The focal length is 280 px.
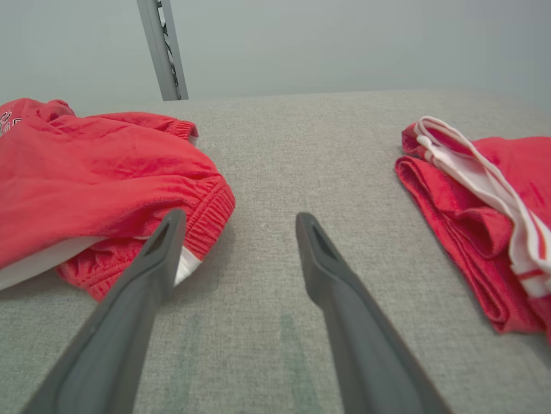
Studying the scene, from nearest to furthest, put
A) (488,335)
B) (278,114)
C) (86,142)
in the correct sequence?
(488,335)
(86,142)
(278,114)

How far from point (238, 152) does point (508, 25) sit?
65.9 centimetres

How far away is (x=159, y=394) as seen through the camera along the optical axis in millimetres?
118

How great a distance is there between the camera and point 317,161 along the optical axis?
23.9 cm

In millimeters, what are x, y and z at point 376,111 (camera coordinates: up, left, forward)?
(106, -110, 323)

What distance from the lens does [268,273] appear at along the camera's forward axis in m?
0.16

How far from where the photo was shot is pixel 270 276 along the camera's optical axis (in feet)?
0.52

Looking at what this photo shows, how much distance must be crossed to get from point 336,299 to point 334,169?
16.8 cm

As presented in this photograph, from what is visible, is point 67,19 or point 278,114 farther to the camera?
point 67,19

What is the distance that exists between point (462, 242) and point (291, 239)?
0.315 ft

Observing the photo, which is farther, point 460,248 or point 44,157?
point 44,157

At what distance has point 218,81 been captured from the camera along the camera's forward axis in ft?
2.07

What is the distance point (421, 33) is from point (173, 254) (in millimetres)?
690

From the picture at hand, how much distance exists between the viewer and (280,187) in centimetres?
21.3

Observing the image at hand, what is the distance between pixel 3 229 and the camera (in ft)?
0.42

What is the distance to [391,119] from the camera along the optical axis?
30.6 centimetres

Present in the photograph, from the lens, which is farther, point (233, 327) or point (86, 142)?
point (86, 142)

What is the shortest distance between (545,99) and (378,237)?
77.3 centimetres

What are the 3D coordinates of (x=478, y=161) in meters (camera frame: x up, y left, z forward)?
(0.029, -0.127, 0.189)

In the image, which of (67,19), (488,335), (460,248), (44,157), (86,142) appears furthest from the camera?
(67,19)

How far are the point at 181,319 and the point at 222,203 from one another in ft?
0.21

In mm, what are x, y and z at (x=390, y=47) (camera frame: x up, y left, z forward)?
(327, -234, 594)

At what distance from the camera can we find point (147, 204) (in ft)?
0.40
